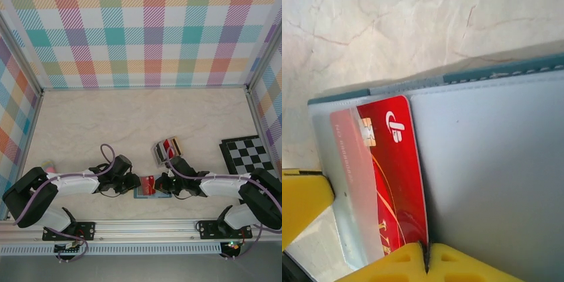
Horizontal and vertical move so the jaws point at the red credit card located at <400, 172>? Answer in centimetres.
left: 1.0, up: 2.5
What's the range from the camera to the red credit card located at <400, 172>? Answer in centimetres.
9.8
